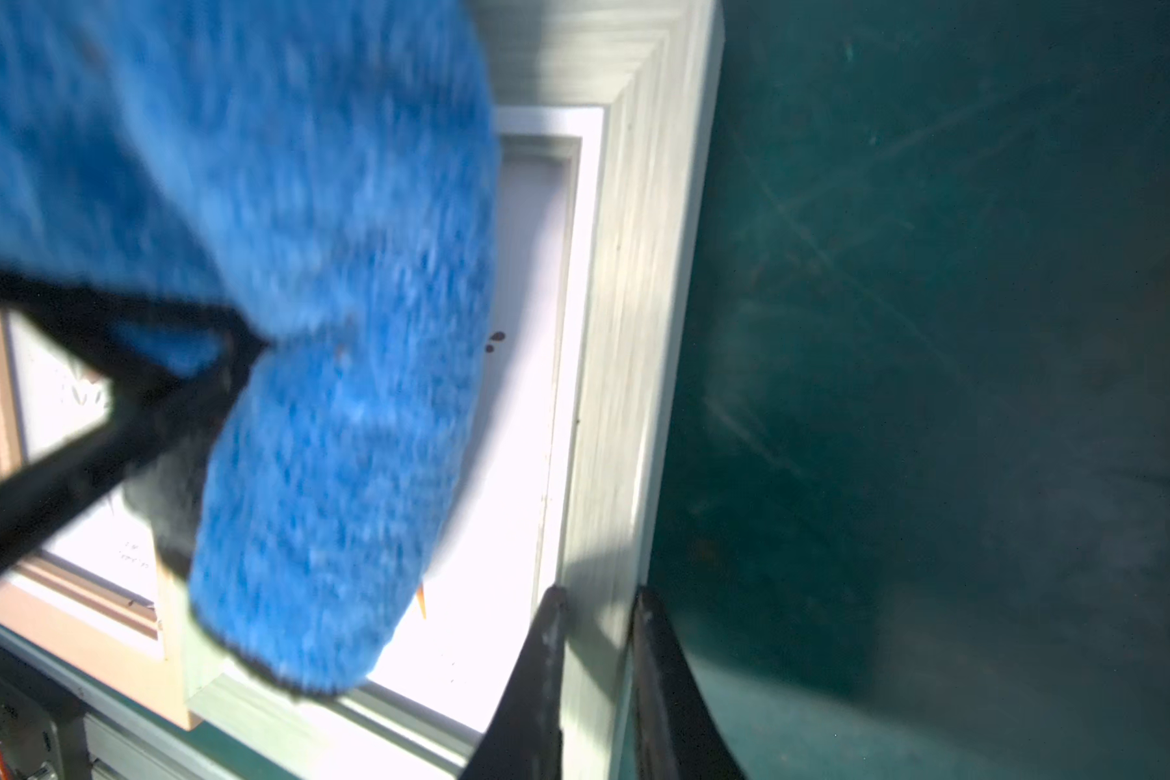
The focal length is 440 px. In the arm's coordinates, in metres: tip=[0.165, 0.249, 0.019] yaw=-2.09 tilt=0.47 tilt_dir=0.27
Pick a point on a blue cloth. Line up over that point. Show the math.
Blue cloth: pixel (298, 271)
Where the gripper would land: (582, 626)
Error right in the image ≈ -0.031 m
Error up in the image ≈ 0.069 m
Image right, in the arm's axes = (cos(yaw), sin(yaw)) = (cos(-2.09), sin(-2.09)) = (-0.496, -0.868)
Image up, in the arm's axes = (-sin(yaw), cos(yaw)) = (0.868, -0.496)
Move = error right × image right + error up × image up = -0.031 × (-0.496, -0.868) + 0.069 × (0.868, -0.496) = (0.075, -0.007) m
New position = tip + move = (0.165, 0.249) + (0.075, -0.007) = (0.240, 0.242) m
Distance to move = √(0.075² + (-0.007)²) = 0.075 m
Lined up already (within 0.02 m)? 0.075 ≥ 0.02, so no
